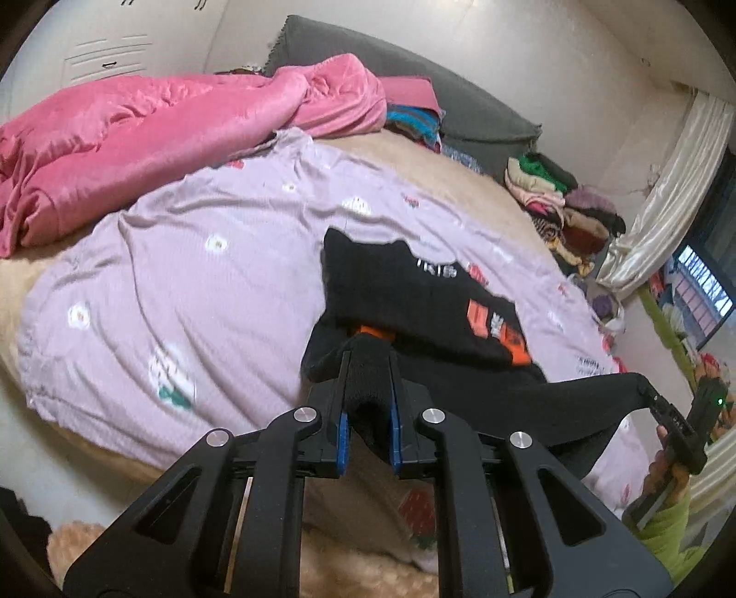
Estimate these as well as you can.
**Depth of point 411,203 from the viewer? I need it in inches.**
Close to 28.2 inches.

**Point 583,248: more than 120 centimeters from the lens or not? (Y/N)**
Y

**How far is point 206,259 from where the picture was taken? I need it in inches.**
I'd say 12.4 inches.

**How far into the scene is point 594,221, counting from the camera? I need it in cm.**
Its depth is about 155.9 centimeters.

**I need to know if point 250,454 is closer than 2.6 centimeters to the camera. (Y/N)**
N

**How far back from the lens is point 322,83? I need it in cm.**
109.6 centimeters.

